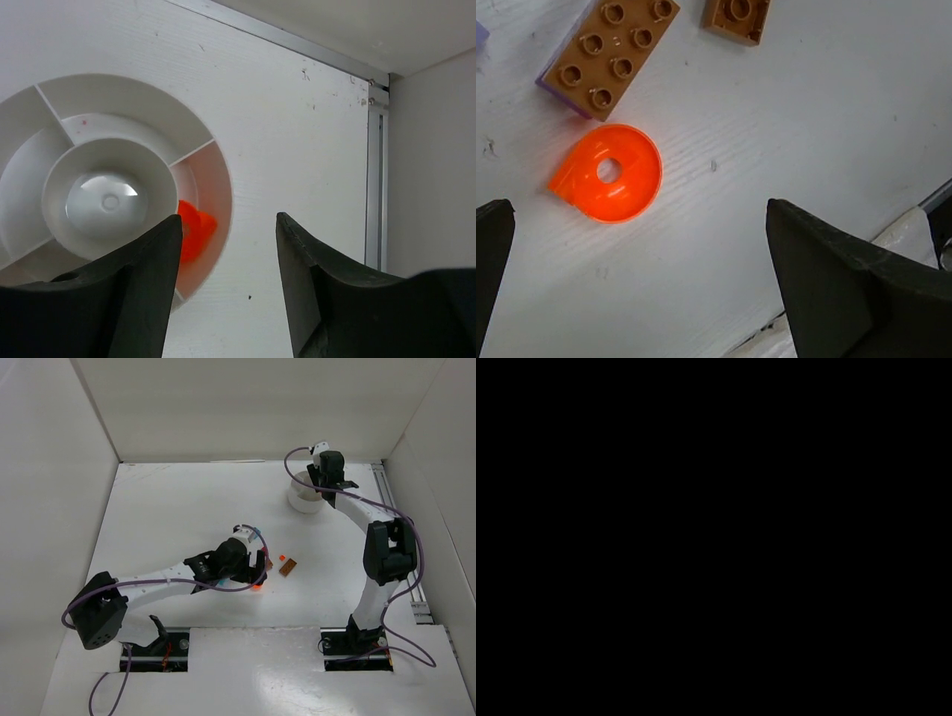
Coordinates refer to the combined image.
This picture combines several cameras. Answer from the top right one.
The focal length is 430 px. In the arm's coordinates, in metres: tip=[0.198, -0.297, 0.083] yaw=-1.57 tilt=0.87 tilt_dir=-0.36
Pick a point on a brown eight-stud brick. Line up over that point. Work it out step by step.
Brown eight-stud brick: at (610, 38)
Going straight down, the gripper lands at: (594, 186)
Offset right in the picture ~ 0.004 m
Offset up in the picture ~ 0.066 m
Picture right, in the arm's axes = (cos(yaw), sin(yaw)) = (cos(-1.57), sin(-1.57)) = (0.001, -1.000)
Picture up, in the arm's axes = (-sin(yaw), cos(yaw)) = (1.000, 0.001)
Move = offset right * picture right + offset up * picture up = 0.004 * (0.001, -1.000) + 0.066 * (1.000, 0.001) = (0.066, -0.004) m
Goal = tip + move = (0.198, -0.297) + (0.066, -0.004) = (0.264, -0.301) m
Length of the move = sqrt(0.066**2 + (-0.004)**2) = 0.066 m
Lined up already (within 0.02 m)? 0.066 >= 0.02, so no
